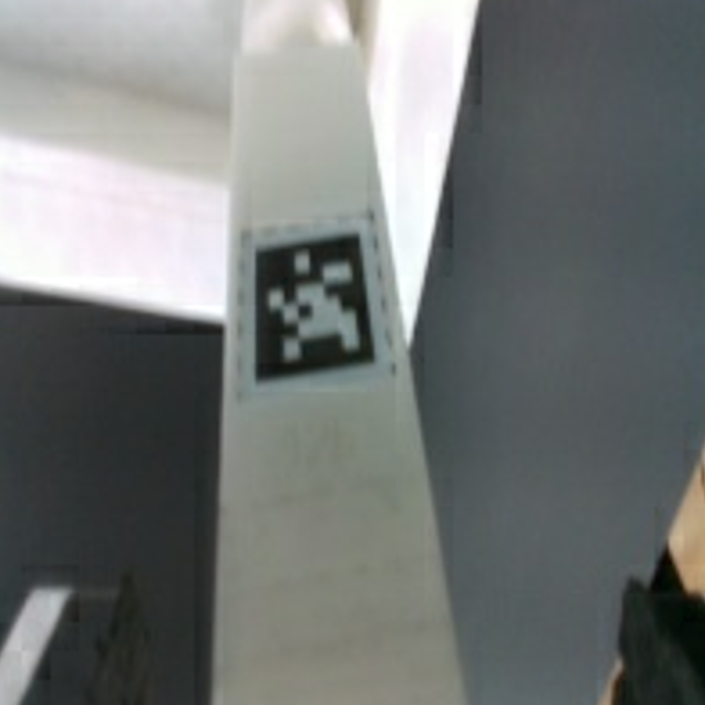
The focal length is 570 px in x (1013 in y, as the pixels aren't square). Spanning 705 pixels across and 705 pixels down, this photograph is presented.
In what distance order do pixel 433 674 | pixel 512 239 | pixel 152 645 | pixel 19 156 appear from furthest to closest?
pixel 152 645 → pixel 512 239 → pixel 19 156 → pixel 433 674

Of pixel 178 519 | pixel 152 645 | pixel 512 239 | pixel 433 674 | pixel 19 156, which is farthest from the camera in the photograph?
pixel 152 645

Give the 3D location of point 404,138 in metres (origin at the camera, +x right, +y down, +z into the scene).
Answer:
(0.015, -0.036, 0.167)

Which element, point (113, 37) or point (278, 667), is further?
point (113, 37)

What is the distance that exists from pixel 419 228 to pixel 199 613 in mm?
159

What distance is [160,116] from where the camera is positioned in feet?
0.57

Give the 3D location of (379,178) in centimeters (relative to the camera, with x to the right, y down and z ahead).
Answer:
(0.5, -2.0, 11.4)

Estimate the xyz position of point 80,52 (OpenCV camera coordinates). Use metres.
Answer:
(-0.083, -0.052, 0.172)

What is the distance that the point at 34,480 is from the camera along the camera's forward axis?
230 mm

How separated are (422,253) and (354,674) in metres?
0.12

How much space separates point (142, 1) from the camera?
0.17 meters

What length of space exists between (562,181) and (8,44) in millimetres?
188

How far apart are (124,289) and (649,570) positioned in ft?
0.90

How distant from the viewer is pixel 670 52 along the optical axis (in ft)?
0.66

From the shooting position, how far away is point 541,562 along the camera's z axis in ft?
0.95

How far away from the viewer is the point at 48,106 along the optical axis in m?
0.16

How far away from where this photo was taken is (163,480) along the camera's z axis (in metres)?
0.24

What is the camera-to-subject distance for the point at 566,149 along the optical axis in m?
0.21

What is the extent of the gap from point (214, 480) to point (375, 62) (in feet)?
0.43

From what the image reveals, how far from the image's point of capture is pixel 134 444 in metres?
0.23

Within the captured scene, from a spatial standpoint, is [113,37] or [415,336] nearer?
[113,37]

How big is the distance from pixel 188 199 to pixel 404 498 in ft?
0.34
